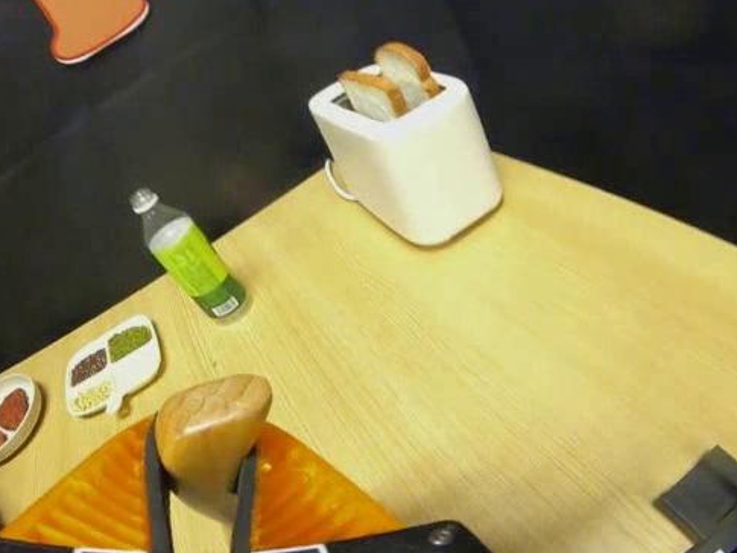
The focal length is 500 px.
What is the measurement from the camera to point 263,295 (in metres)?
0.571

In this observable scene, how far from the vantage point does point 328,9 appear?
651mm

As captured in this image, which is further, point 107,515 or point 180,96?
point 180,96

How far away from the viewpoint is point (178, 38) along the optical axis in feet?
1.853

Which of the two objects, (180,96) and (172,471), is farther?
(180,96)

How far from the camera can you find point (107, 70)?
538 millimetres

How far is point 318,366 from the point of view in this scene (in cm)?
45.4

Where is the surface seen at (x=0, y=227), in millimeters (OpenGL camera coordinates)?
(-541, 69, -567)

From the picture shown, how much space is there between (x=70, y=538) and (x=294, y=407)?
1.191 ft

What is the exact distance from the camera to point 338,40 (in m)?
0.684

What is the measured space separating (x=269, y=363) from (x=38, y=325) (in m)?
0.489

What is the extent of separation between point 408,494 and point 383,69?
16.55 inches

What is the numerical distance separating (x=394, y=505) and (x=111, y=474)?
0.269m

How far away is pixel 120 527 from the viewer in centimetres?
8.0

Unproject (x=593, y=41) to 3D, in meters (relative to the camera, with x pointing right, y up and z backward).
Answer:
(0.385, 0.365, -0.613)

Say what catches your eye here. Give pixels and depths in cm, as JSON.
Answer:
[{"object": "table", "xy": [553, 374], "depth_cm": 34.6}, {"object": "wooden spoon", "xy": [210, 429], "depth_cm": 11.0}]

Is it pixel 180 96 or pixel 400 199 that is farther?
pixel 180 96

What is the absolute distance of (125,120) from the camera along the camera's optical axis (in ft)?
1.931
